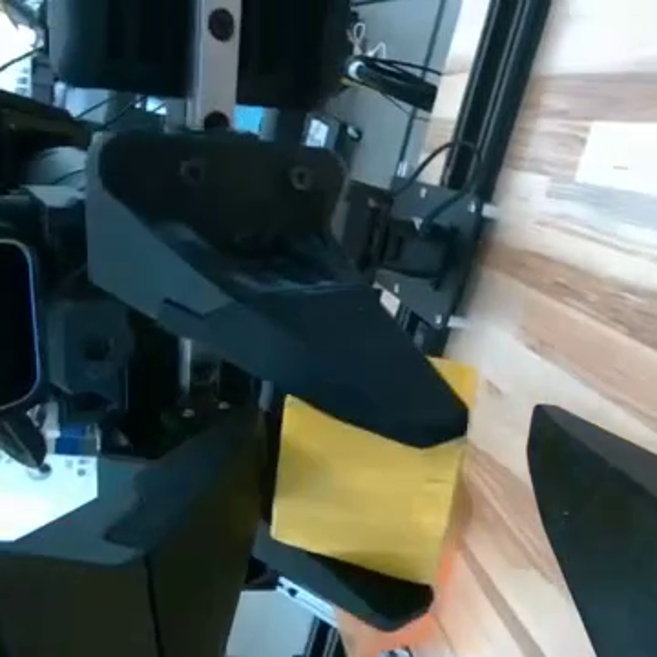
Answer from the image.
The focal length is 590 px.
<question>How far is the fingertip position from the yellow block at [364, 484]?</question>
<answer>The gap is 1.4cm.</answer>
